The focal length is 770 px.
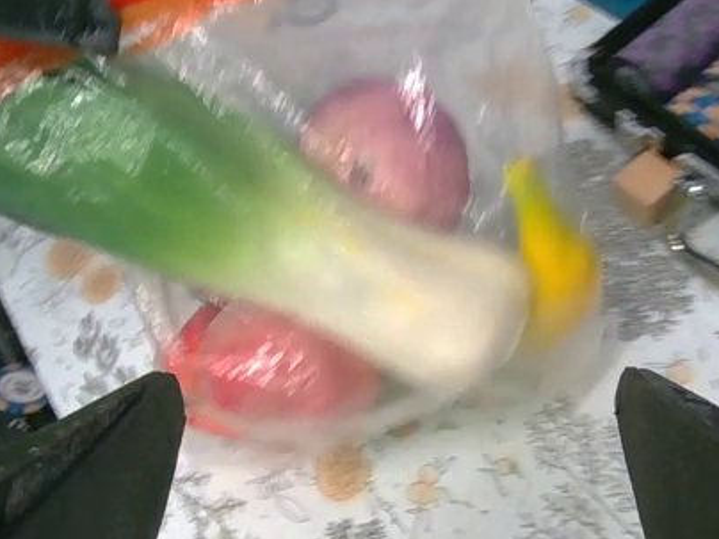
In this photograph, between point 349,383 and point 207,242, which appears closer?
point 207,242

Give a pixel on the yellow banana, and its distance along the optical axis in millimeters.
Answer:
(549, 257), 281 millimeters

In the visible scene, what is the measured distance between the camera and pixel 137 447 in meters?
0.127

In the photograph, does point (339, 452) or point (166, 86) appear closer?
point (166, 86)

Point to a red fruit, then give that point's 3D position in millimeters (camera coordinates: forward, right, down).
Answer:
(266,365), at (295, -35, 37)

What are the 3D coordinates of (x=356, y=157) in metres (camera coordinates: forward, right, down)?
(0.271, -0.001, -0.039)

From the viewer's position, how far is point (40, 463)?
3.87 inches

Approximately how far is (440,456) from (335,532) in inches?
2.46

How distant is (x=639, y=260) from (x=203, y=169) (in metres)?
0.240

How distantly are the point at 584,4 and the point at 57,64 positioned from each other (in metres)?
0.358

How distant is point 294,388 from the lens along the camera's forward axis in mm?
296

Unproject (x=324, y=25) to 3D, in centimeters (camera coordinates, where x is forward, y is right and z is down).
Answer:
(25.9, -1.1, -8.1)

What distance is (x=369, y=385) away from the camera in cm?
29.6

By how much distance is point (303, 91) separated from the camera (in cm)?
26.5

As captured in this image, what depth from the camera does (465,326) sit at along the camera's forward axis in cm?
25.8

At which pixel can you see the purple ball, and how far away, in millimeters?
(388,152), 273 millimeters

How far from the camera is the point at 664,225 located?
389mm

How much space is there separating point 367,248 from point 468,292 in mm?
38

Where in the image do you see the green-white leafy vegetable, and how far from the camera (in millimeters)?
(226, 210), 250 millimeters

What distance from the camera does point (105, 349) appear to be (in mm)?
471

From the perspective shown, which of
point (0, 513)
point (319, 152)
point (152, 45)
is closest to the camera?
point (0, 513)
